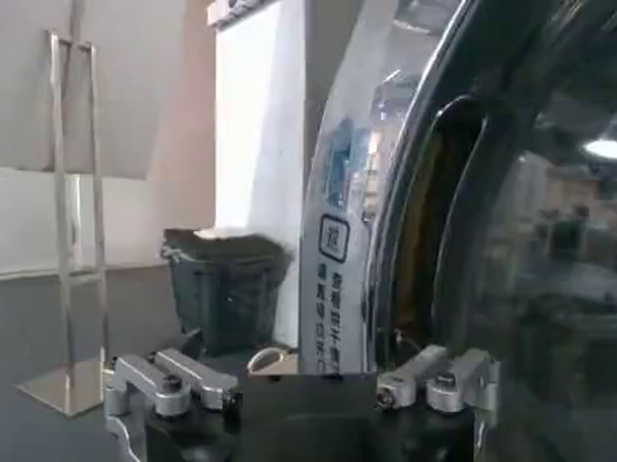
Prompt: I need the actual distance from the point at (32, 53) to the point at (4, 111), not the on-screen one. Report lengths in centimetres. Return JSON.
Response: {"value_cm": 16.0}

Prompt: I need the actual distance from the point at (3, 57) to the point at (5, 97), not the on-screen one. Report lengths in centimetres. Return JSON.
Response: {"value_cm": 9.1}

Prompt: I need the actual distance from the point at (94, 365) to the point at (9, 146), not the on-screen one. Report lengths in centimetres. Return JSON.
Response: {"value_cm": 70.5}

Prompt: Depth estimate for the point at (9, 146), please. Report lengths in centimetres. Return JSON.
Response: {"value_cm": 97.7}

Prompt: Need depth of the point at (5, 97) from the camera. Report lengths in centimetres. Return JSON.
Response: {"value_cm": 95.1}

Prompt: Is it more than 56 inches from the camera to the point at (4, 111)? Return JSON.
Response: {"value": false}

